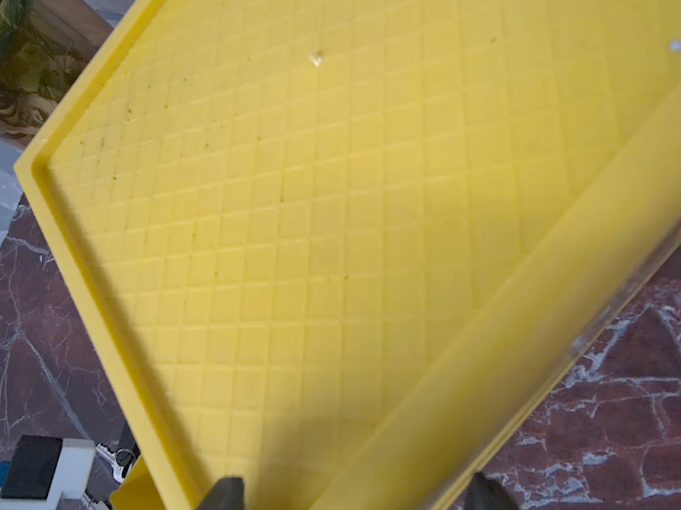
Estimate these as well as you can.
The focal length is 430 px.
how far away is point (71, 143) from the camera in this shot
19.3 centimetres
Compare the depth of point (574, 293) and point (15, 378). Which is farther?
point (15, 378)
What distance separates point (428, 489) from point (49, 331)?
55.0 centimetres
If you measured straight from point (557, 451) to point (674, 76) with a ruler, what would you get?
24.2 centimetres
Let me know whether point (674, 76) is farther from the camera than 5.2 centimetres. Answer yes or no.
yes
